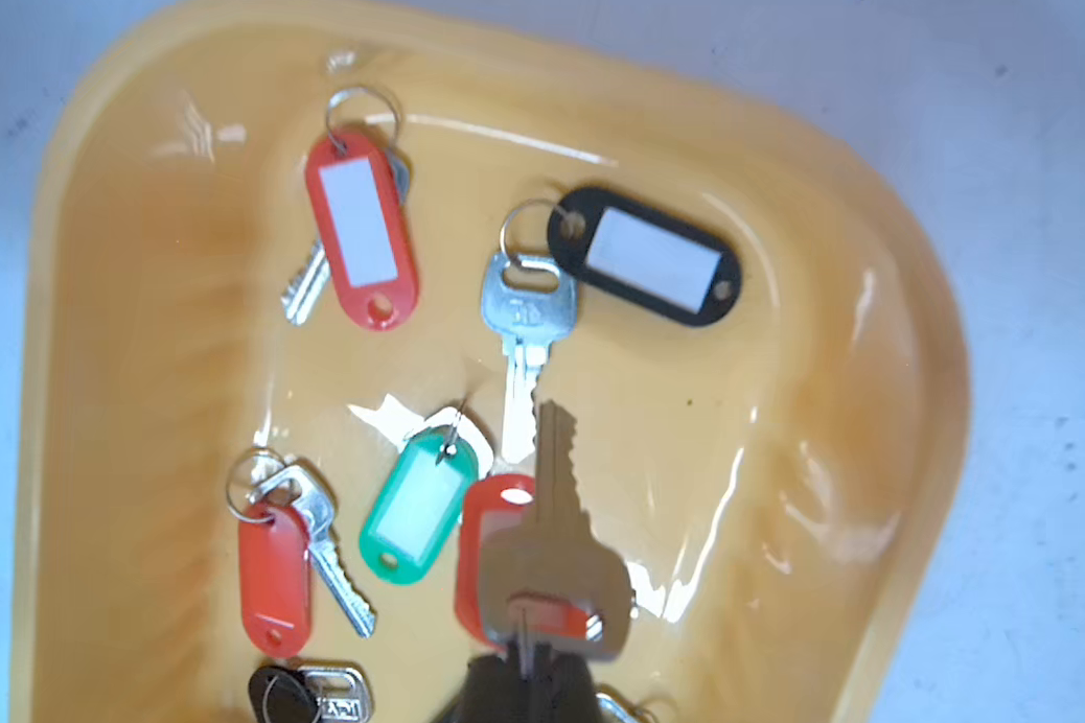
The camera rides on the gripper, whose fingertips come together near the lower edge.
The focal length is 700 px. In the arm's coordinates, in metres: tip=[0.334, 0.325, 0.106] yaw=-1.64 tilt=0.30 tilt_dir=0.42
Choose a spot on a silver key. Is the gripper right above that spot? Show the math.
Silver key: at (558, 540)
Where the gripper would land: (601, 428)
Gap right in the image ~ 0.000 m
Gap up in the image ~ 0.015 m (measured parallel to the ground, though from here the point appears below the landing spot)
Image right, in the arm's axes = (cos(yaw), sin(yaw)) = (cos(-1.64), sin(-1.64)) = (-0.069, -0.998)
Image up, in the arm's axes = (-sin(yaw), cos(yaw)) = (0.998, -0.069)
Move = gap right * image right + gap up * image up = 0.000 * (-0.069, -0.998) + 0.015 * (0.998, -0.069) = (0.015, -0.001) m
Goal = tip + move = (0.334, 0.325) + (0.015, -0.001) = (0.349, 0.324) m
Length of the move = sqrt(0.015**2 + (-0.001)**2) = 0.015 m
Lined up (within 0.02 m)? 0.015 < 0.02, so yes
